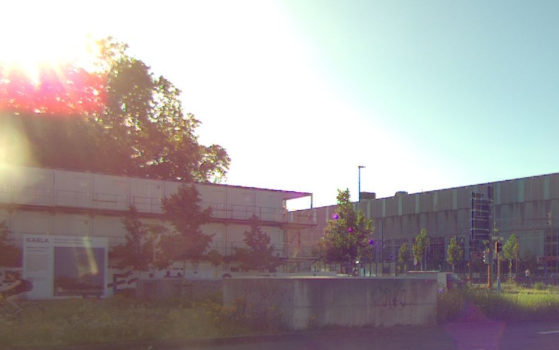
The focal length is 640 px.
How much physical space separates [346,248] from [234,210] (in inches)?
811

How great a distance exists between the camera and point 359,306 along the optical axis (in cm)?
1386

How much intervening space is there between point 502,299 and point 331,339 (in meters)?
6.41

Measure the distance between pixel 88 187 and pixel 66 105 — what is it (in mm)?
10304

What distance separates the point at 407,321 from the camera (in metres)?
14.1

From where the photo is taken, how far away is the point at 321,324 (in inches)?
523

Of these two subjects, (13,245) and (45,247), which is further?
(45,247)

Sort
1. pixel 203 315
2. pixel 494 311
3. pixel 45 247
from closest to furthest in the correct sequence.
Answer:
pixel 203 315
pixel 494 311
pixel 45 247

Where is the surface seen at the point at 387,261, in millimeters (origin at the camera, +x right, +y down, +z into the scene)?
(12738, 9718, 74886)

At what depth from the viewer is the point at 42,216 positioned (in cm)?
4698

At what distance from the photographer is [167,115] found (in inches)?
2418

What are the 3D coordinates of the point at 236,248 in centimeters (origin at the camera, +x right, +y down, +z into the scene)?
(-303, 525, 4874)

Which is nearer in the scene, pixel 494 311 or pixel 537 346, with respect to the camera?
pixel 537 346

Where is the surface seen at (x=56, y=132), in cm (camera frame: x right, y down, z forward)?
(-2031, -348, 6662)

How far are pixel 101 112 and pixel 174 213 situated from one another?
29653mm

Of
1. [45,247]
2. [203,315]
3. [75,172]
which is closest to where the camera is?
[203,315]

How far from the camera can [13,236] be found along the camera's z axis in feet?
151

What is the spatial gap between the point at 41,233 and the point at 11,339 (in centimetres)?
3597

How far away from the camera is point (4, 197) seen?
45110 millimetres

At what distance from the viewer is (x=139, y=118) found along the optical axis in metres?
58.1

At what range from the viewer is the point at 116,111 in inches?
2214

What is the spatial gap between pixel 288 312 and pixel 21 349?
15.7ft

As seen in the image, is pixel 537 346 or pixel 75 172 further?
pixel 75 172
